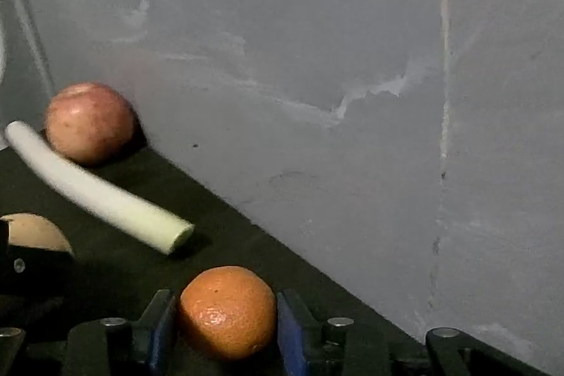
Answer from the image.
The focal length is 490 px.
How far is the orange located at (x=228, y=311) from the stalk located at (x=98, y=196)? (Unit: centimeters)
16.0 centimeters
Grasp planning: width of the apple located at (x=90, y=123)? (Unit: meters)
0.067 meters
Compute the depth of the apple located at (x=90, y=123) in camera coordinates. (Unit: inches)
13.1 inches
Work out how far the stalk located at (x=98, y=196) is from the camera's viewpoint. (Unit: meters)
0.278 meters
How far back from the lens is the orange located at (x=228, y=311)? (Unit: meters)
0.141 meters
